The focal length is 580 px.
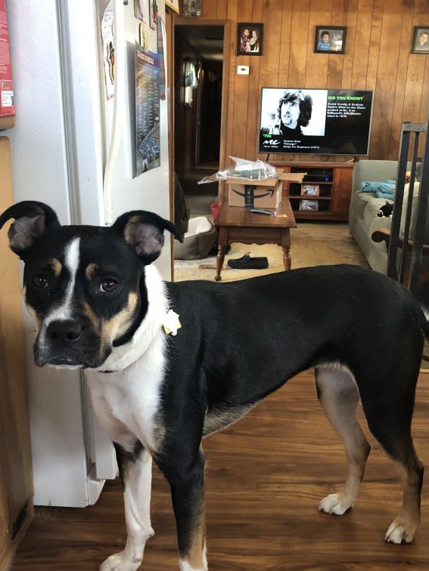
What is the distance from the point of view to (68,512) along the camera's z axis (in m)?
1.72

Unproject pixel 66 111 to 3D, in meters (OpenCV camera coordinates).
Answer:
(-0.37, -0.44, 1.44)

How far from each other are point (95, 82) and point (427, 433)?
1676mm

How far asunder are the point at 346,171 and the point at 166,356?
687 centimetres

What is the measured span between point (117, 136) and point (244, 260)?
160 inches

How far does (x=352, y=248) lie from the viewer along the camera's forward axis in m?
6.38

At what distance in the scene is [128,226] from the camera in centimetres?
120

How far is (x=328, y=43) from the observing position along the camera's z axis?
768 cm

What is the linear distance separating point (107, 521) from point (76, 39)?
51.8 inches

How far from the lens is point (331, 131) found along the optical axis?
7.88 meters

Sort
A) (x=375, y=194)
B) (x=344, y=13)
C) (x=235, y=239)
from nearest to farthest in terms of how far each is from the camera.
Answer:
(x=235, y=239) → (x=375, y=194) → (x=344, y=13)

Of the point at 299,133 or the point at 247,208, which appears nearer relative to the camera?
the point at 247,208

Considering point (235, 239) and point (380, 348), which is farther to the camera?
point (235, 239)

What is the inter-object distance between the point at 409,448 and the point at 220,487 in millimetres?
618

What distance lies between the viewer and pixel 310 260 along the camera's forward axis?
5821 mm

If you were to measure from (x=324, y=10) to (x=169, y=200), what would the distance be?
20.3 ft

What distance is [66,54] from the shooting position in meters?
1.40

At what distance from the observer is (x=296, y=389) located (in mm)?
2474

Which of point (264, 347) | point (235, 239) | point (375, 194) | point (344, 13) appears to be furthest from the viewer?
point (344, 13)

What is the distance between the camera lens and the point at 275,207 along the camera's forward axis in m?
4.86

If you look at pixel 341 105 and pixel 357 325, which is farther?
pixel 341 105

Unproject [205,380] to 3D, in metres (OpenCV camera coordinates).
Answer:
(-0.02, 0.22, 1.34)

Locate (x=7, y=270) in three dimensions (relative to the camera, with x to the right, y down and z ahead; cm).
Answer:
(-53, -4, 147)
